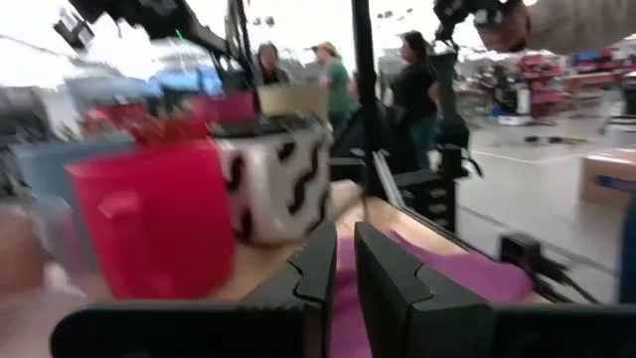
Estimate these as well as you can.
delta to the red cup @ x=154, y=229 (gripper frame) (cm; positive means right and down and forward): [-9.6, 2.4, 5.1]
